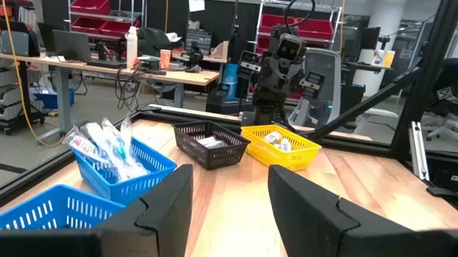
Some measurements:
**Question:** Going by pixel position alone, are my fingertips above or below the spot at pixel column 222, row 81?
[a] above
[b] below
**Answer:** [b]

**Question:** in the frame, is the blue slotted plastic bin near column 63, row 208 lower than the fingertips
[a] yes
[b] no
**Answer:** [a]

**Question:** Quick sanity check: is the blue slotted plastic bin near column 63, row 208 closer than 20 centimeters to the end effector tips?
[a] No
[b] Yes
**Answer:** [a]

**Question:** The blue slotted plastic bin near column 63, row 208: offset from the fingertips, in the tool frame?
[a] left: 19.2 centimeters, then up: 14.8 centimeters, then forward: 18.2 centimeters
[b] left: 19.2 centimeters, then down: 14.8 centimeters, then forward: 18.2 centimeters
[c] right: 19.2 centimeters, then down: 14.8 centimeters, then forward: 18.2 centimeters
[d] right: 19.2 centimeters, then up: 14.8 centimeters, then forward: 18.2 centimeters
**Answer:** [b]

